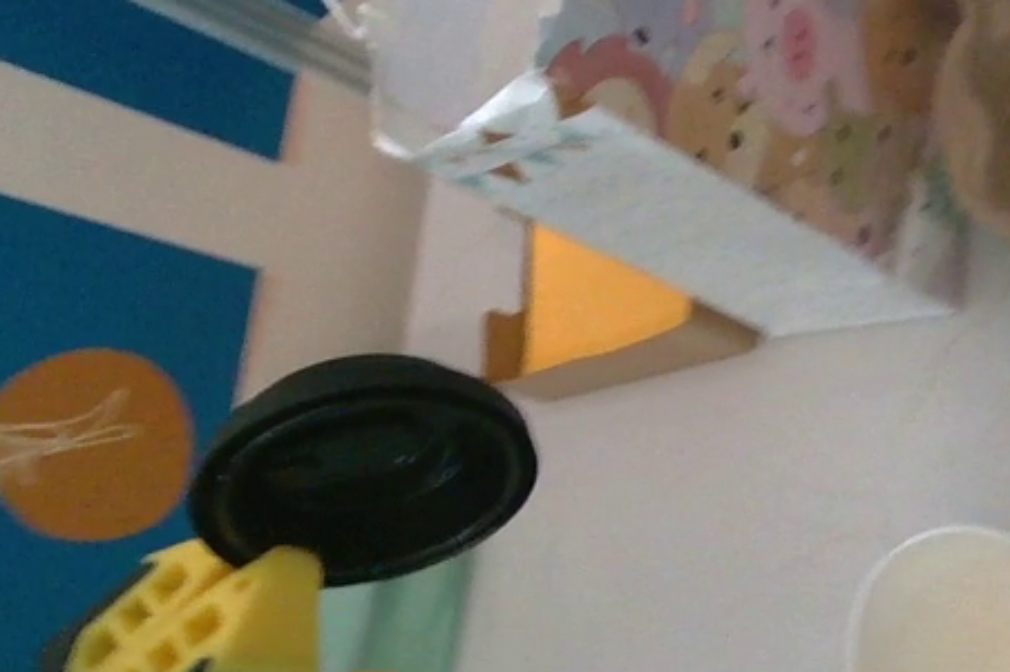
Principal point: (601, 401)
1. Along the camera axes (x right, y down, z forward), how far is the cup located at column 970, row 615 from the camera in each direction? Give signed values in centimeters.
[14.0, 8.1, 33.2]
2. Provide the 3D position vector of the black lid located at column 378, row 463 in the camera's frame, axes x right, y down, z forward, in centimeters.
[-6.0, 1.7, 23.8]
